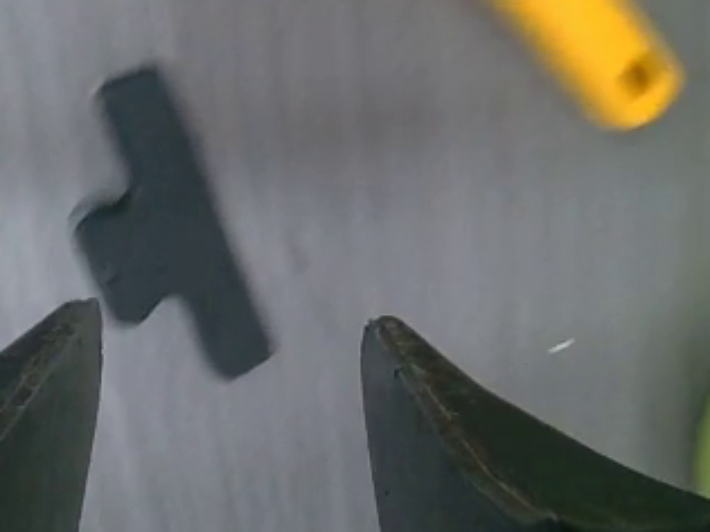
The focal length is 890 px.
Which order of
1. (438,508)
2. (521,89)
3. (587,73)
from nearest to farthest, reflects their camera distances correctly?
(438,508) → (587,73) → (521,89)

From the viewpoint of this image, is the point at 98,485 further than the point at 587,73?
Yes

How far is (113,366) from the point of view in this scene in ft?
0.927

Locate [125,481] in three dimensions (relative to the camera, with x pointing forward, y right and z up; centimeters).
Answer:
(29.7, -7.8, -7.3)

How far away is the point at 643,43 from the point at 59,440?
203 millimetres

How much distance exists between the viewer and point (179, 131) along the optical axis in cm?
25.8

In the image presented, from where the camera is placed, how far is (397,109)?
0.894ft

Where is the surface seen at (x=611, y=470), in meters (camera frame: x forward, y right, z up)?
(0.087, 0.024, -0.019)

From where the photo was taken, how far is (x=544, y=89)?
0.280 meters

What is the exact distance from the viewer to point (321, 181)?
0.275 meters

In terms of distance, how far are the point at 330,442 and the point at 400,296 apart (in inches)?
2.25

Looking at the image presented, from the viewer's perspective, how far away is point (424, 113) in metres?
0.275

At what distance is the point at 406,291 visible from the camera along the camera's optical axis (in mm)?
293

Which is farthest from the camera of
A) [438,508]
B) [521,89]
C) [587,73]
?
[521,89]

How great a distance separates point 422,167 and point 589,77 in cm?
5.6

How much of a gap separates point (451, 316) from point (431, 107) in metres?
0.071

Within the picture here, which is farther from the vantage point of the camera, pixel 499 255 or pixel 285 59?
pixel 499 255

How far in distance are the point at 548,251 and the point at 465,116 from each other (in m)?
0.055

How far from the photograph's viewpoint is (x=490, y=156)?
0.930ft

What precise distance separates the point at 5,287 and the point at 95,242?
0.036 m

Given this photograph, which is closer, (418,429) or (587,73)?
(418,429)

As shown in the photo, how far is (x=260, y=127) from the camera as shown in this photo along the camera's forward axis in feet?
0.873

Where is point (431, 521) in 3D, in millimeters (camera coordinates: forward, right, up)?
(97, 8, -27)
